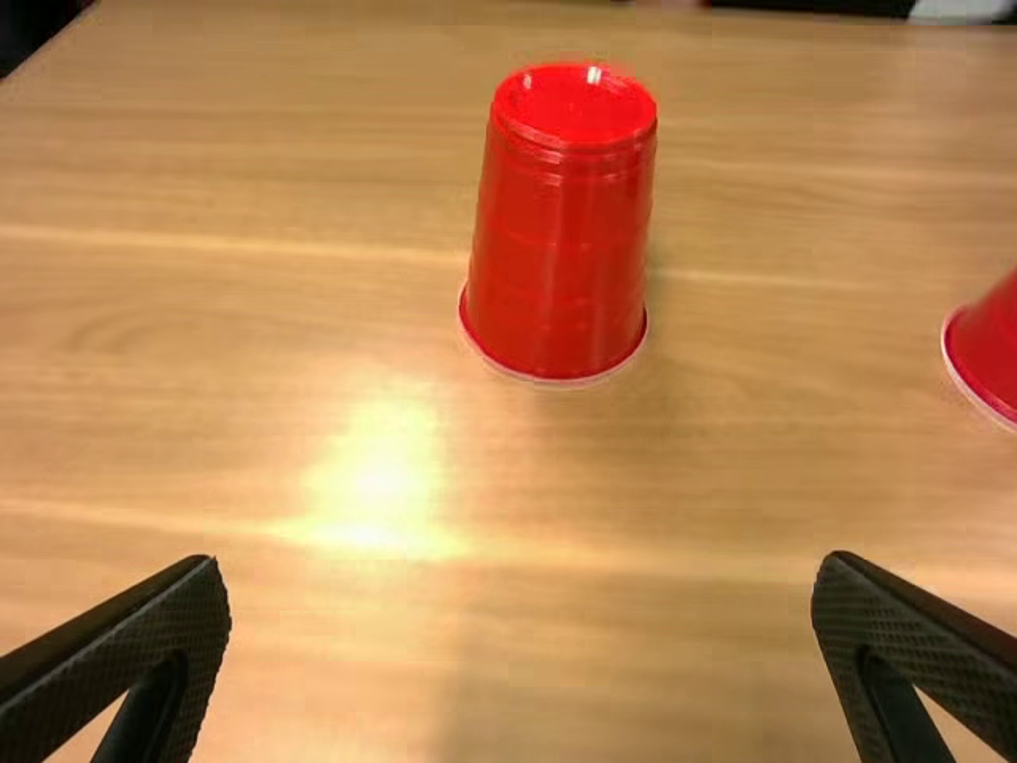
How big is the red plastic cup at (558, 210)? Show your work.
Actual span ≈ 13.4 cm
Edge pixels: (549, 379), (566, 63)
Span in the image = √((566 − 549)² + (379 − 63)²) = 316 px
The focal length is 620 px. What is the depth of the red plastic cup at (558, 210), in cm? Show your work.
Depth = focal length × actual span ÷ span in the image = 620 × 13.4 ÷ 316 = 26.3 cm
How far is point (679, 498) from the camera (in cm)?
26.0
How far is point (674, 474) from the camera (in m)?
0.267
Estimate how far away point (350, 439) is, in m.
0.273
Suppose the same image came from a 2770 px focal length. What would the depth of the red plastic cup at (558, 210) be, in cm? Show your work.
Depth = focal length × actual span ÷ span in the image = 2770 × 13.4 ÷ 316 = 117.5 cm
